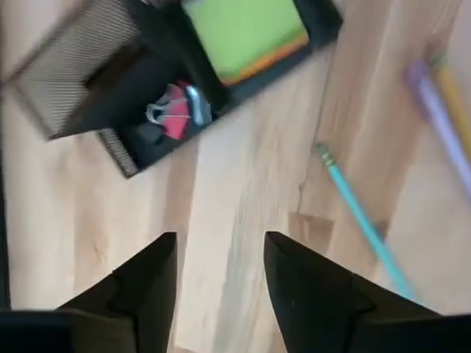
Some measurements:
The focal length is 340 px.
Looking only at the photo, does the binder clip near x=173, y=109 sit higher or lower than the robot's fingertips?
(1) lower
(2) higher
(2)
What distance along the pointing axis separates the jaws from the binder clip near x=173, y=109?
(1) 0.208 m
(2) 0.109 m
(1)
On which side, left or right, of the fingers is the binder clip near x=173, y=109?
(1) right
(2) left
(2)
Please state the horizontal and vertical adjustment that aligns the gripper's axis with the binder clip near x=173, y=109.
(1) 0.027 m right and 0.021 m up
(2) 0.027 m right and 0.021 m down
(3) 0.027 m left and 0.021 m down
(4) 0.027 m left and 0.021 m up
(4)
